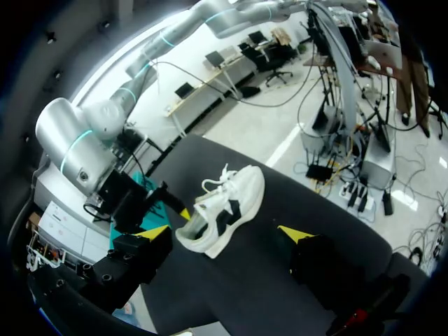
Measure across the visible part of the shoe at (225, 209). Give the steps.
Physical size ~ 13.3 cm
Opposite edges: (201, 196), (247, 221)
Size in pixels = sqrt((247 - 201)**2 + (221 - 196)**2) = 52 px
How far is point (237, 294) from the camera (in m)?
0.26
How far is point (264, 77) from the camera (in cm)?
301.6
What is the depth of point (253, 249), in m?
0.32
